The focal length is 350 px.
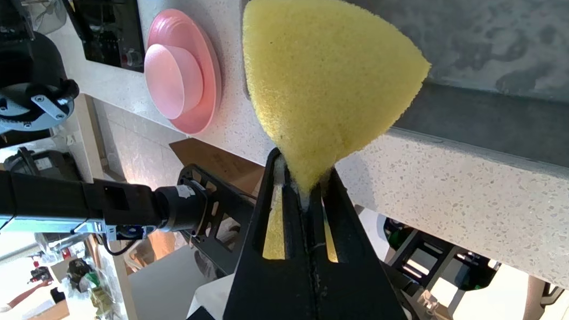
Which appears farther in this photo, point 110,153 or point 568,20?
point 110,153

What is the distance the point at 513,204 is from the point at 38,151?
1439 mm

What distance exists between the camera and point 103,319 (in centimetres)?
156.9

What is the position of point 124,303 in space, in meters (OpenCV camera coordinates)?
(-0.678, 0.606, 1.397)

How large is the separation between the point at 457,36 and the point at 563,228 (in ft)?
0.977

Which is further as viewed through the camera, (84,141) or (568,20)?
(84,141)

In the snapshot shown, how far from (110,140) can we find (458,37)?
3.440 metres

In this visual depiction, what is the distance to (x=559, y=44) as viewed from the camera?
0.414 meters

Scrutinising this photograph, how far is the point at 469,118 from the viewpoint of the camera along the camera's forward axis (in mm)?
411

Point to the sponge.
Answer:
(328, 72)

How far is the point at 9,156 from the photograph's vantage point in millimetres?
1186

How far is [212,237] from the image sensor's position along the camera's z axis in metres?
0.683

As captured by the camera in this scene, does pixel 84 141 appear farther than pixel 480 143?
Yes

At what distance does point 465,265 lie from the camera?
1.147 metres

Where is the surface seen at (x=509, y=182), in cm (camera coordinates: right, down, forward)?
(20.1, 2.1, 31.9)

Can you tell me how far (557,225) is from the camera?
0.997 ft

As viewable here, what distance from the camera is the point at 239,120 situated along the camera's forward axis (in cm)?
54.0

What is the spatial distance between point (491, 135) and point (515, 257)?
122 millimetres
